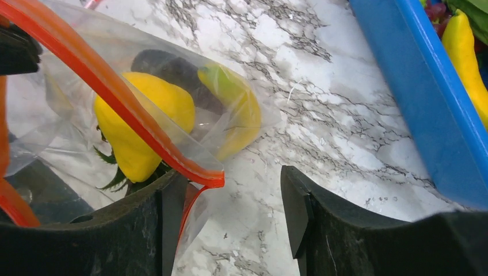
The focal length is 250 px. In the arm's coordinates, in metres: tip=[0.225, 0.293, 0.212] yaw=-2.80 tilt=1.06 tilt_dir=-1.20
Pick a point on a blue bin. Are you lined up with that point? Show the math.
Blue bin: at (449, 135)
Spot straight below the gripper: (248, 179)
Offset right in the picture: about 0.212 m
Offset up in the picture: about 0.039 m
Picture right, in the arm's axes = (cos(yaw), sin(yaw)) = (cos(-2.80), sin(-2.80)) = (-0.942, -0.335)
Picture up, in the arm's axes = (-sin(yaw), cos(yaw)) = (0.335, -0.942)
Move = offset right * picture right + offset up * picture up = 0.212 * (-0.942, -0.335) + 0.039 * (0.335, -0.942) = (-0.187, -0.108) m
Goal = tip + move = (0.225, 0.293) + (-0.187, -0.108) = (0.038, 0.185) m
Length of the move = sqrt((-0.187)^2 + (-0.108)^2) = 0.216 m
Lined up (within 0.02 m)? 0.216 >= 0.02, so no
